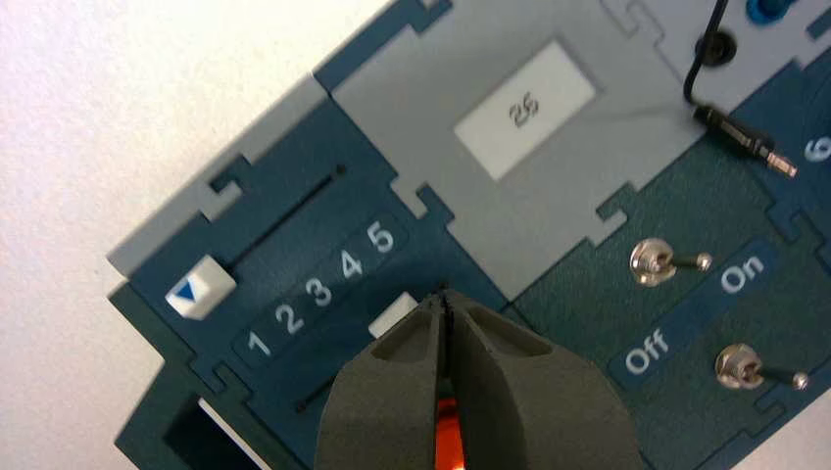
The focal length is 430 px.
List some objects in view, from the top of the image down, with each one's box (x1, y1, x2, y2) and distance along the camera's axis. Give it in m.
1. blue gray task board: [109, 0, 831, 469], 0.154 m
2. black audio jack plug: [694, 105, 798, 178], 0.147 m
3. metal toggle switch: [629, 238, 712, 287], 0.155 m
4. metal toggle switch: [715, 344, 809, 391], 0.156 m

